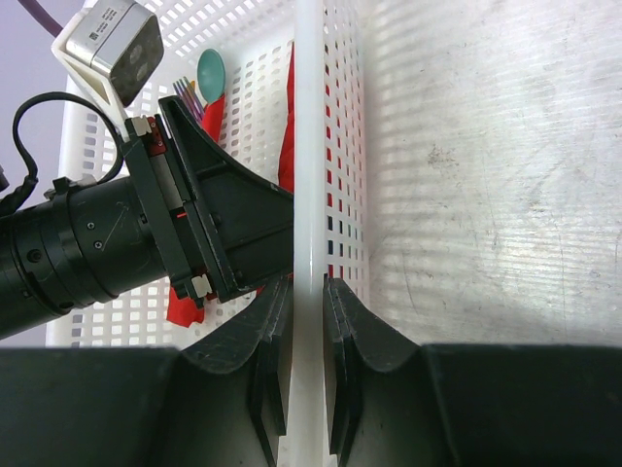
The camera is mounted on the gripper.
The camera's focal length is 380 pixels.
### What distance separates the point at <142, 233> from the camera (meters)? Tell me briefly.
0.175 metres from the camera.

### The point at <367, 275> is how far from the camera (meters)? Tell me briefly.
Looks like 0.233 metres.

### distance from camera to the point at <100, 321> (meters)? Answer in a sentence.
The camera is 0.317 metres from the point at <100, 321>.

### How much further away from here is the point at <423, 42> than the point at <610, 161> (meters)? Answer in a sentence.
Depth difference is 0.064 metres.

